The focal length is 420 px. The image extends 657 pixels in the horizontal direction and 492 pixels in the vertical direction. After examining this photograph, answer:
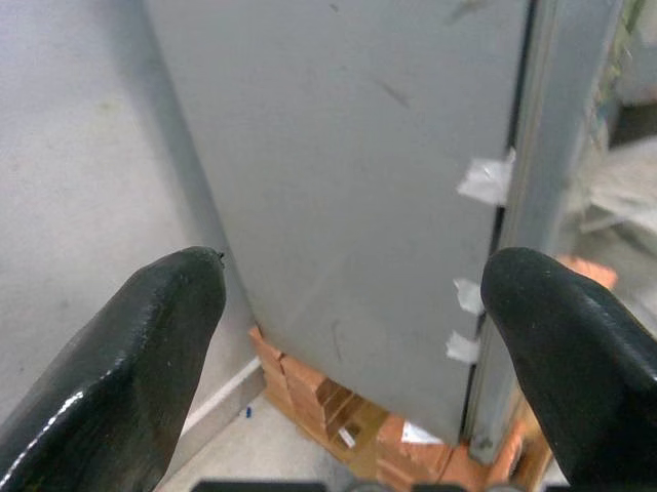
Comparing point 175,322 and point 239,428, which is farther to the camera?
point 239,428

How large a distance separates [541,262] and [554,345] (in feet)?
0.07

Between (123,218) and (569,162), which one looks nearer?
(569,162)

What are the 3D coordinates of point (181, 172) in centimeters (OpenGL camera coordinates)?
(-23.4, 11.4, -65.0)

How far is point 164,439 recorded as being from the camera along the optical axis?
0.237 ft

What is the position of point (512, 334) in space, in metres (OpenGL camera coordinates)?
(0.039, -0.019, -0.091)

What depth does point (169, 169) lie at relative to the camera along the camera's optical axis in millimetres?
651

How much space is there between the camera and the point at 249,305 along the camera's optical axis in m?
0.74

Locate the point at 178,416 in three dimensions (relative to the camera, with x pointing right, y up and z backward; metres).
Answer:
(-0.028, -0.032, -0.077)

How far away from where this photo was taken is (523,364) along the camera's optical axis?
8.7cm

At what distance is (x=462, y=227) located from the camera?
1.176 ft

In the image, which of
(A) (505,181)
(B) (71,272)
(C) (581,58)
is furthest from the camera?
(B) (71,272)

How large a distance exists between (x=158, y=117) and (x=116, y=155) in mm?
81

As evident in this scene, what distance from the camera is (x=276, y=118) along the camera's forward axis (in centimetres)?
43.3

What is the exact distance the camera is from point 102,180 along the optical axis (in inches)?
22.97

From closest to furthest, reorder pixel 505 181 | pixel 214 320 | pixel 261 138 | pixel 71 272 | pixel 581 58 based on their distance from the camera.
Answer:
pixel 214 320 → pixel 581 58 → pixel 505 181 → pixel 261 138 → pixel 71 272

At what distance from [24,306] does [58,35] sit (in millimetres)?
354

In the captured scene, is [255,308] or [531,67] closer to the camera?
[531,67]

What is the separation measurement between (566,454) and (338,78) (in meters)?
0.33

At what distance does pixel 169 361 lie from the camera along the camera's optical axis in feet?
0.23

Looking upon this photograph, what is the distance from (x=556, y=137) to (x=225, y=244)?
0.54 meters

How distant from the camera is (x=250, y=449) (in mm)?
859

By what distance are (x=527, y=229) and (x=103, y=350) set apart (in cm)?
32.6
